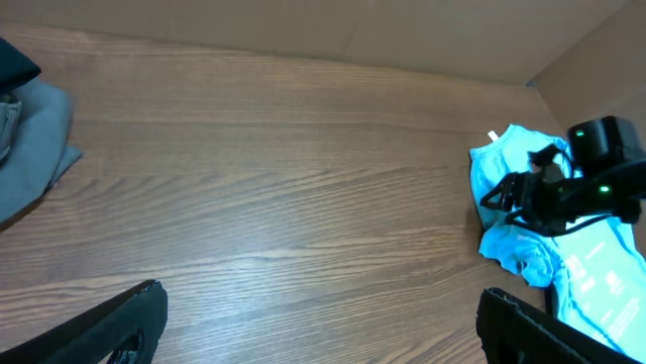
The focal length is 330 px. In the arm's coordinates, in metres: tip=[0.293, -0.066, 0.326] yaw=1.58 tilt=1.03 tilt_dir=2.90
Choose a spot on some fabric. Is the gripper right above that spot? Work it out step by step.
Fabric: at (38, 158)
Where the gripper would land: (209, 352)
Error right in the image ≈ -0.218 m
Error up in the image ≈ 0.186 m
Image right, in the arm's axes = (cos(yaw), sin(yaw)) = (cos(1.58), sin(1.58)) = (-0.009, 1.000)
Image up, in the arm's axes = (-sin(yaw), cos(yaw)) = (-1.000, -0.009)
Move = error right · image right + error up · image up = -0.218 · (-0.009, 1.000) + 0.186 · (-1.000, -0.009) = (-0.184, -0.220) m
Goal = tip + move = (0.293, -0.066) + (-0.184, -0.220) = (0.109, -0.286) m
Distance to move = √((-0.184)² + (-0.220)²) = 0.287 m
Lined up (within 0.02 m)? 0.287 ≥ 0.02, so no
